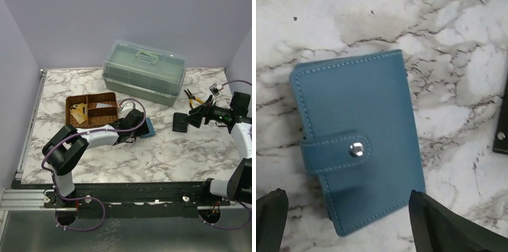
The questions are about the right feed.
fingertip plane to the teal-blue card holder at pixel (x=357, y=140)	3.3 cm
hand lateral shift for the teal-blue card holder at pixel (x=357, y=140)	right: 0.6 cm
